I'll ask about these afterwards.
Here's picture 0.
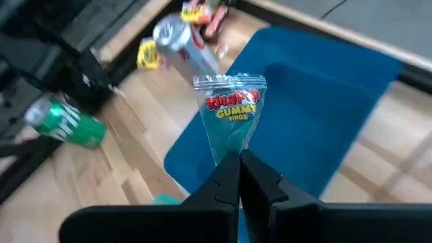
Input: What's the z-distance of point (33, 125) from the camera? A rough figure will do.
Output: 37 centimetres
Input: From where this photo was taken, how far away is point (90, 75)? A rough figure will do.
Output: 50 centimetres
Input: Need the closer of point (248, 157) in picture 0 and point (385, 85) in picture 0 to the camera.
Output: point (248, 157) in picture 0
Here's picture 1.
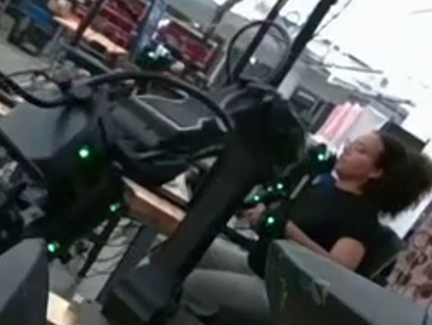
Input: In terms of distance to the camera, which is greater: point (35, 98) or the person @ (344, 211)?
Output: the person @ (344, 211)
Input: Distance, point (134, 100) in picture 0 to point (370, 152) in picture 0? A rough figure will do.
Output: 44 centimetres
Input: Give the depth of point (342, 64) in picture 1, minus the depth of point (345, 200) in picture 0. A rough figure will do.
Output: 477 centimetres
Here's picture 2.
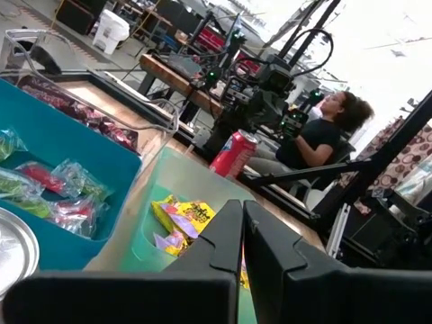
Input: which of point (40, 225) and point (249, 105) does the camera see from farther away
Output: point (249, 105)
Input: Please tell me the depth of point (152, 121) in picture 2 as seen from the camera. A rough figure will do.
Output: 75 centimetres
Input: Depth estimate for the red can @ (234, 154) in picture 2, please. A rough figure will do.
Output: 65 centimetres
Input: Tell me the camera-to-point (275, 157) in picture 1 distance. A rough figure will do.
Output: 65 centimetres
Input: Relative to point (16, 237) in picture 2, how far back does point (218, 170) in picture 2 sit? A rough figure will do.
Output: 45 centimetres
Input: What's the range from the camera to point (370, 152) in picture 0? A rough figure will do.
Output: 26 centimetres
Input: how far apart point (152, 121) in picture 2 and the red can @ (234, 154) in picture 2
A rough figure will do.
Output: 24 centimetres
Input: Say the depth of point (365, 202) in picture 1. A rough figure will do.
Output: 220 centimetres
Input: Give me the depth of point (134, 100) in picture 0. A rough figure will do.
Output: 48 centimetres
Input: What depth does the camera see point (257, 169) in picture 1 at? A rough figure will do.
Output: 66 centimetres
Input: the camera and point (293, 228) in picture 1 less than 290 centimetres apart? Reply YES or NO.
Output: YES
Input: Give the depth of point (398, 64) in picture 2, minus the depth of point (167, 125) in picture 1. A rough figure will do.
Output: 372 centimetres
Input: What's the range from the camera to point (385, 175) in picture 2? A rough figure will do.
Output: 318 centimetres
